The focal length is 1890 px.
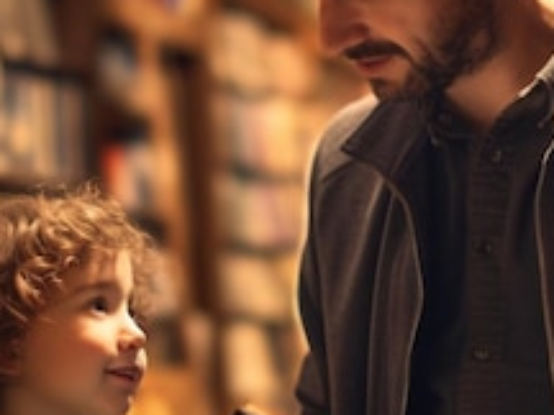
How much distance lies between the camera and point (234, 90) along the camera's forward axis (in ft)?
27.4

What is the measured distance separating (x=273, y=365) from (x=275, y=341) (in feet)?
0.47

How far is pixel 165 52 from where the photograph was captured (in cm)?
781

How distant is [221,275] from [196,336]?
0.51 metres

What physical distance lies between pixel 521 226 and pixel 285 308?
6.60m

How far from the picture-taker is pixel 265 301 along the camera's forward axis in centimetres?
856

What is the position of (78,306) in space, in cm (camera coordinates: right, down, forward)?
(-23, 12, 224)

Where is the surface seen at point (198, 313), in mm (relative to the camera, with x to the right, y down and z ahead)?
(-322, 439, 7809)

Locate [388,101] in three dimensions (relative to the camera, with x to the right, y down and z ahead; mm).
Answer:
(133, -127, 2257)

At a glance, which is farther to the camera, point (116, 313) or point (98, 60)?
point (98, 60)

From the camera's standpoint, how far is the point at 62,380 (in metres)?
2.21

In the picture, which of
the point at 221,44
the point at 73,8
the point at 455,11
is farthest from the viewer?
the point at 221,44

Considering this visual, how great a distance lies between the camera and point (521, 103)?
7.10 ft

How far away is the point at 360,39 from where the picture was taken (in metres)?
2.13

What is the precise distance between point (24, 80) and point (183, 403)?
4.75ft

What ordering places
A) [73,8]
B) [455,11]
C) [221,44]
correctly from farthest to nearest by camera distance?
1. [221,44]
2. [73,8]
3. [455,11]

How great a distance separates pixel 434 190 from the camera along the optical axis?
230 cm

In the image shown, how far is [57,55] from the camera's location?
6561mm

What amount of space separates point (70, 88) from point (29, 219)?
433 cm

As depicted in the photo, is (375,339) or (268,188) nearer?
(375,339)

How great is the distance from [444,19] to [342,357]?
46 centimetres

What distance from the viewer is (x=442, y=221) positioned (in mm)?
2283

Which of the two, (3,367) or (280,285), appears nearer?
(3,367)
